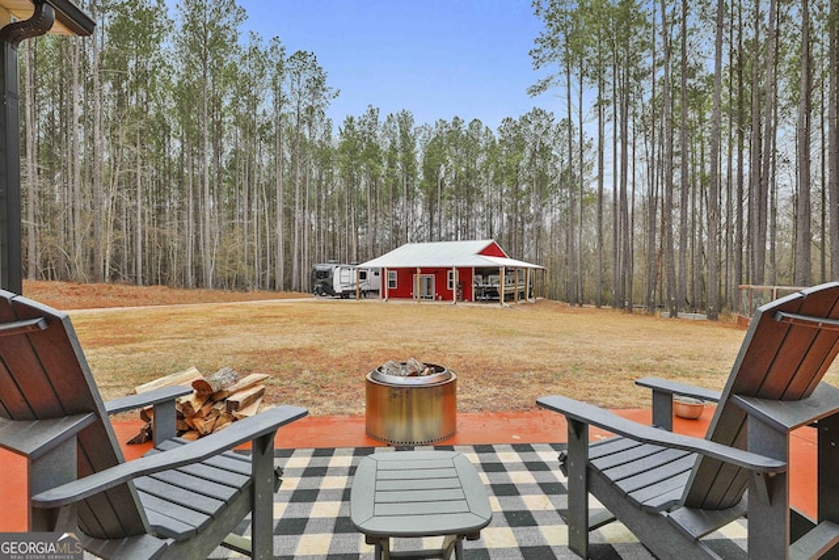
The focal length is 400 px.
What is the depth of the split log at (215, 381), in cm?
319.3
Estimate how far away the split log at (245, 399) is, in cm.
328.7
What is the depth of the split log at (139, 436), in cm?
284.6
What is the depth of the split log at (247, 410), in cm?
330.5
